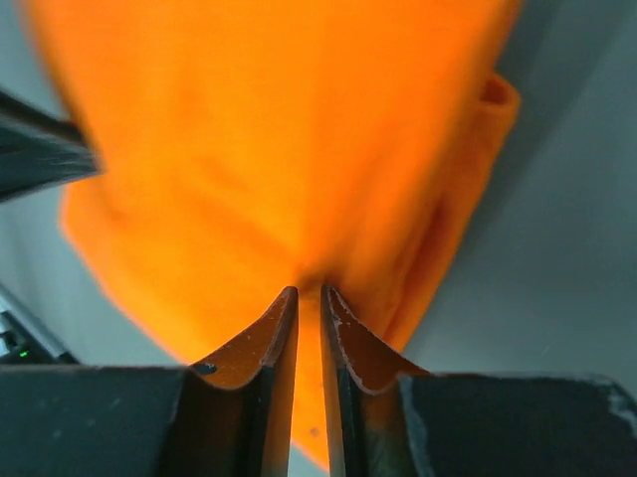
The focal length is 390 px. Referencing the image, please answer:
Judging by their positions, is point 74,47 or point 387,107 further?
point 74,47

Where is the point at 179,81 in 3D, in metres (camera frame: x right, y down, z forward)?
(-0.057, -0.065, 0.158)

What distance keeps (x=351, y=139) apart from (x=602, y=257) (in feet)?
0.246

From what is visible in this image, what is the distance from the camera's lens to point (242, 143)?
0.486 feet

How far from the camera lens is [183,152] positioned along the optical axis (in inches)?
6.75

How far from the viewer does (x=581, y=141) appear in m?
0.093

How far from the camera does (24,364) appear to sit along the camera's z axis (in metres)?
0.479

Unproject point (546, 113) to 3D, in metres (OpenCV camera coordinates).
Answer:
(0.057, -0.032, 0.096)

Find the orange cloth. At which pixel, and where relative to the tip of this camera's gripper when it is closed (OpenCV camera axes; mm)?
[250,149], offset (-22, -55, -2)

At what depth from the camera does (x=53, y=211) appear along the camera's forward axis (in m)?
0.308

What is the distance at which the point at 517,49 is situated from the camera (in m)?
0.094

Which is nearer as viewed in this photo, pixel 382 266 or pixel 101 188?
pixel 382 266

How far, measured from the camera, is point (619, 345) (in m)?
0.104

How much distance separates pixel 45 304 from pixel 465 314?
452 mm

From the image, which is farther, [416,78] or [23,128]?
[23,128]

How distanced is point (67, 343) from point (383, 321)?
419 millimetres

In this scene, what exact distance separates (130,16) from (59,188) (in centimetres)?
17.2

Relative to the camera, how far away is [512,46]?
95mm
